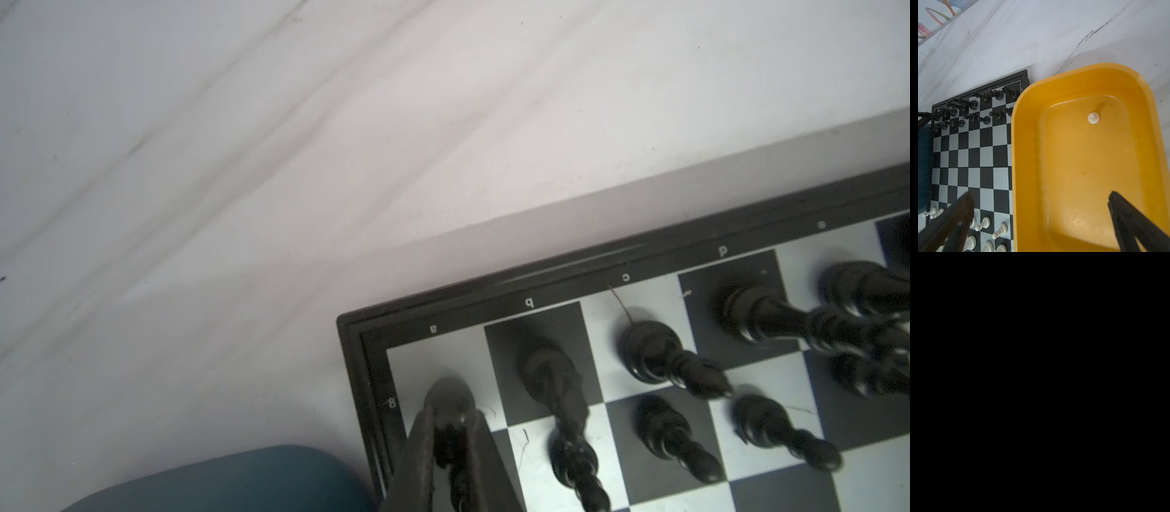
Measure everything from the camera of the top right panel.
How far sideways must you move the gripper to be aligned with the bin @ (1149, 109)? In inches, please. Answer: Maybe 3.9 inches to the right.
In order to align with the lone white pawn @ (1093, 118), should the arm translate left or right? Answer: Right, as far as I can tell.
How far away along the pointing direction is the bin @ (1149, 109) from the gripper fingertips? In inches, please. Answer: 2.1 inches along the approach axis.
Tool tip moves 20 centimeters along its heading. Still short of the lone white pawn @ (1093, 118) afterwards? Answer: no
